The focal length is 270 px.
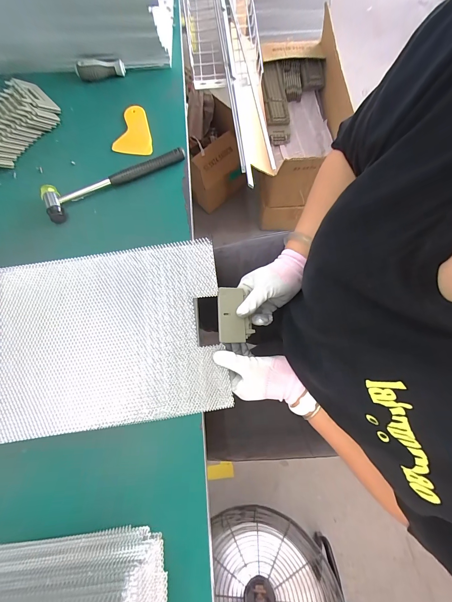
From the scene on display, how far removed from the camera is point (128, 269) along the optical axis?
1.351 ft

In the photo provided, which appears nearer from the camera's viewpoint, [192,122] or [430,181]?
[430,181]

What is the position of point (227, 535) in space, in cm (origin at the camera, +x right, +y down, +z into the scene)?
(0.6, 70.5, 80.5)

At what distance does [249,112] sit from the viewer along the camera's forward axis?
803 millimetres

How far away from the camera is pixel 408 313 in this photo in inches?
8.28

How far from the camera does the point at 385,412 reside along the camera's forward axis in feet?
0.752

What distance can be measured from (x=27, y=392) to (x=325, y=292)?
0.423 metres

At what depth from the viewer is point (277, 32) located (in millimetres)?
1319

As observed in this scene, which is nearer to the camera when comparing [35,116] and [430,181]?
[430,181]

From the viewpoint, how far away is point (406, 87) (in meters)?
0.220

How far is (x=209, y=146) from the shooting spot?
107.8cm

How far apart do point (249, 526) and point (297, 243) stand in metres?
0.894

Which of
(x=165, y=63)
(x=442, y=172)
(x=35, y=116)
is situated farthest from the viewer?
(x=165, y=63)

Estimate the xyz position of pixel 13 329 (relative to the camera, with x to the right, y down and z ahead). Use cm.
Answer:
(-31.4, 4.2, 39.7)

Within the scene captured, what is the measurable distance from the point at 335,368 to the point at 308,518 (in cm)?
102.4

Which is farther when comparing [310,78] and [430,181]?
[310,78]

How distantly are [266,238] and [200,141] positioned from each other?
0.751 m

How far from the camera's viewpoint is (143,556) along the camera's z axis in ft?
0.999

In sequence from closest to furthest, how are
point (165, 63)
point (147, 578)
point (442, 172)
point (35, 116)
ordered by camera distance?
point (442, 172)
point (147, 578)
point (35, 116)
point (165, 63)

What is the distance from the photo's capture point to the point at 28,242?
43.3 cm

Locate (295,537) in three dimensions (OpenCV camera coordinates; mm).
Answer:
(213, 723, 818)

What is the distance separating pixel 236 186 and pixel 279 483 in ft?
3.920

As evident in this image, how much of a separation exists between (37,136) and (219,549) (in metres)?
1.094
